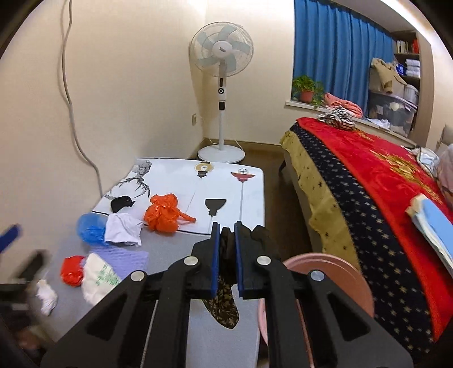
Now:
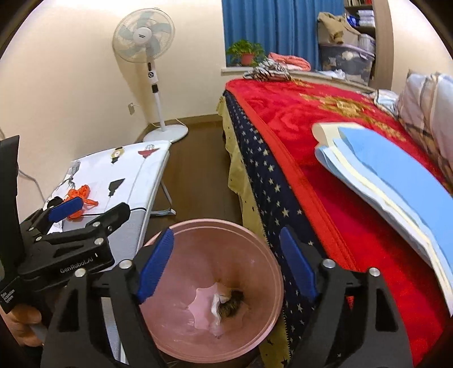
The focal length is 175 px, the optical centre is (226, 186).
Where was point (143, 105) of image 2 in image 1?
[203, 119]
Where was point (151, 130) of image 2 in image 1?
[205, 146]
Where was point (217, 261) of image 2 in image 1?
hidden
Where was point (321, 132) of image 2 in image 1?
[416, 203]
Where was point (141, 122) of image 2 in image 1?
[199, 135]
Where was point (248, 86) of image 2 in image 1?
[329, 132]
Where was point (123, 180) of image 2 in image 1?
[225, 201]
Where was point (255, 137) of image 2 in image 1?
[361, 192]
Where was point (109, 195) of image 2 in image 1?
[210, 215]
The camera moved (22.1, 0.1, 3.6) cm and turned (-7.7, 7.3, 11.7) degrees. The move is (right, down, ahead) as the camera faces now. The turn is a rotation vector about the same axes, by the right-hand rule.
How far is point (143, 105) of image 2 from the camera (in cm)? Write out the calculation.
In image 1: (203, 119)
Lens distortion: too large to triangulate
Depth by eye ≈ 134.1 cm
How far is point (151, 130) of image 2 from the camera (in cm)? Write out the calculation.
In image 1: (205, 146)
Lens distortion: too large to triangulate
Depth by eye ≈ 142.5 cm
